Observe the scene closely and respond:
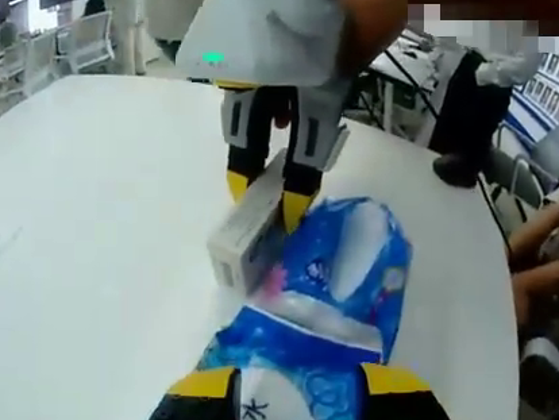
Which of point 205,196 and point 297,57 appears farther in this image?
point 205,196

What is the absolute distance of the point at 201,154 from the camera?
1.160ft

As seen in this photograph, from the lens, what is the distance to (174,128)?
401 mm

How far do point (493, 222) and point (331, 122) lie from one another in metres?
0.338

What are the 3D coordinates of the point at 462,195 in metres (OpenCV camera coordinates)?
(0.278, -0.030, 0.372)

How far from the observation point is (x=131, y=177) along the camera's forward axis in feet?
1.020

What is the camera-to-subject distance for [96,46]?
1916 mm

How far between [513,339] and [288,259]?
25.7cm

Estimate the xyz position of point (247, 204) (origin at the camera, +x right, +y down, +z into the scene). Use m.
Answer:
(-0.022, -0.004, 0.200)

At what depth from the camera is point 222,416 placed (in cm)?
6.6

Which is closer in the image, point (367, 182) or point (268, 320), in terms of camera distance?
point (268, 320)

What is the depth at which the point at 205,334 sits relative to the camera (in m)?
0.190

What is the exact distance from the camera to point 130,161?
33.3cm

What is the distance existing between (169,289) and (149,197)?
0.392 ft

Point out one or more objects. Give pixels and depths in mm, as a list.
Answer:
- white carton (246,224): 187 mm
- white bench (58,245): 228 mm

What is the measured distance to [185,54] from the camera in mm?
109

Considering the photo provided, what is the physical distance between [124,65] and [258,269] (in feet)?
11.291

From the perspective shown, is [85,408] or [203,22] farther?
[85,408]
